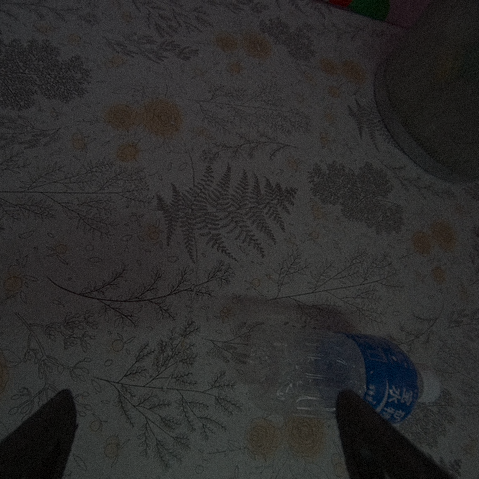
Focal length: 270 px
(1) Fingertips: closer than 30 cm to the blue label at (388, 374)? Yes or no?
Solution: Yes
